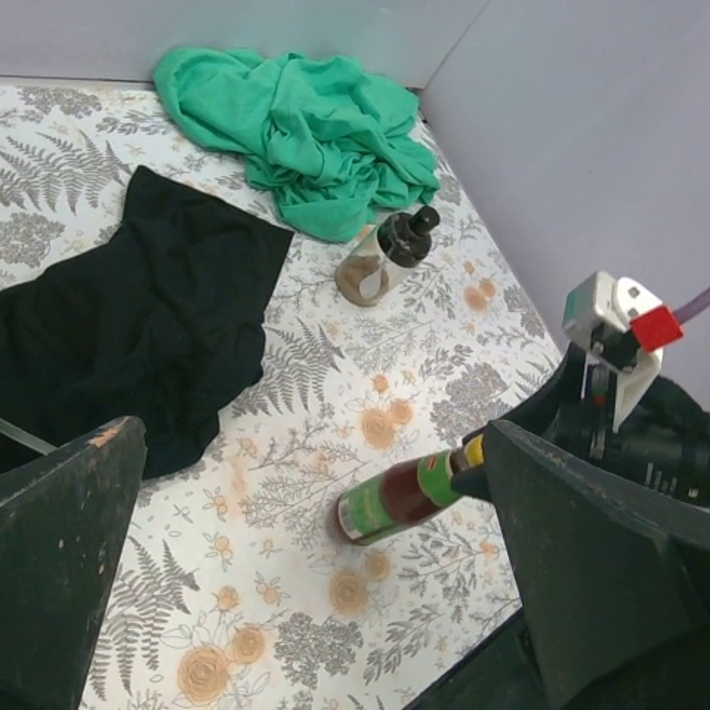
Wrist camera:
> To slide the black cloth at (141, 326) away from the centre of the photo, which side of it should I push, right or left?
right
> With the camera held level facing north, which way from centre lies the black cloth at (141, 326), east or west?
west
